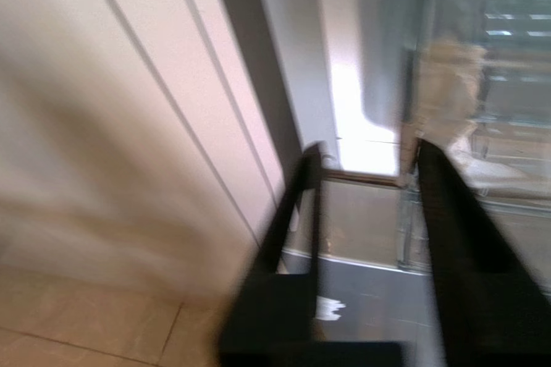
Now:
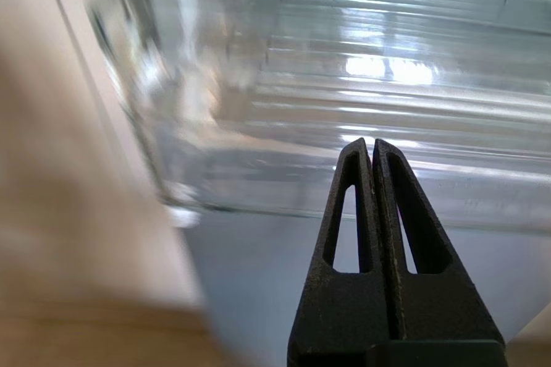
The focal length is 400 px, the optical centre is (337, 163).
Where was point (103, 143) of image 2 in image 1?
[221, 202]
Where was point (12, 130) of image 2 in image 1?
[119, 182]
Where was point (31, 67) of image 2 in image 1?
[127, 129]
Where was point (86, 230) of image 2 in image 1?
[207, 261]
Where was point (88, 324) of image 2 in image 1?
[215, 312]
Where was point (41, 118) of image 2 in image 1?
[148, 175]
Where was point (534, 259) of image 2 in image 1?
out of view
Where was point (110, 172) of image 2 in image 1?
[230, 226]
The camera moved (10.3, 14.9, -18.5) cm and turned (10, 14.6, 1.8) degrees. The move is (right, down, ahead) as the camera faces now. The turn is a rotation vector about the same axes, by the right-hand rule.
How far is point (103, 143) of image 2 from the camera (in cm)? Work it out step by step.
In image 1: (221, 202)
Lens distortion: small
Corrected for the turn = (221, 202) rotated by (-10, -14.6, -1.8) degrees = (94, 290)
Disparity in y = 290 − 143 = 147 px
Pixels from centre = 290 − 163 = 127 px
Depth = (focal length × move down − pixels from centre × move ahead) / disparity = (400 × 14.9 − 127 × (-18.5)) / 147 = (5960 − (-2349.5)) / 147 = 8309.5 / 147 = 56.5 cm
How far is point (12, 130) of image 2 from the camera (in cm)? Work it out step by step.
In image 1: (119, 182)
Lens distortion: small
Corrected for the turn = (119, 182) rotated by (-10, -14.6, -1.8) degrees = (-46, 276)
Disparity in y = 276 − 130 = 146 px
Pixels from centre = 276 − 163 = 113 px
Depth = (focal length × move down − pixels from centre × move ahead) / disparity = (400 × 14.9 − 113 × (-18.5)) / 146 = (5960 − (-2090.5)) / 146 = 8050.5 / 146 = 55.1 cm
